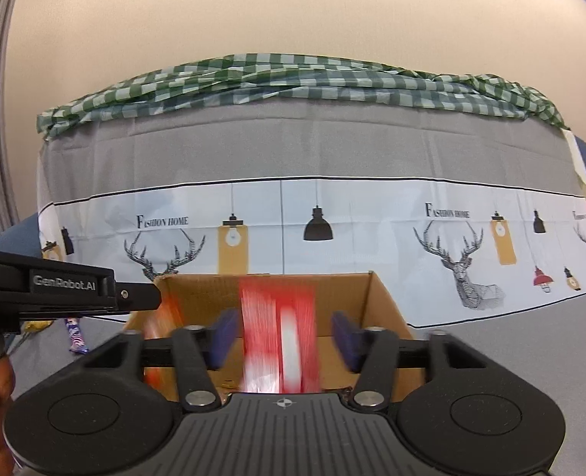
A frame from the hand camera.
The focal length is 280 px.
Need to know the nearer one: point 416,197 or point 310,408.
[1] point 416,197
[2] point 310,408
2
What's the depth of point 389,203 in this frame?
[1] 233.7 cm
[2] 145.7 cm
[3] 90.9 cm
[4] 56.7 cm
4
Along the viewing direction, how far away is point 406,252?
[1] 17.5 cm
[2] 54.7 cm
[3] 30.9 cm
2
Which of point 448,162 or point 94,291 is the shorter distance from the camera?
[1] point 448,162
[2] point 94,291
2
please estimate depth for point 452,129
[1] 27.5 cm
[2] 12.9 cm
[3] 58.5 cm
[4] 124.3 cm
3
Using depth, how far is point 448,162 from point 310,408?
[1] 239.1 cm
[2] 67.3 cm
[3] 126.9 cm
2
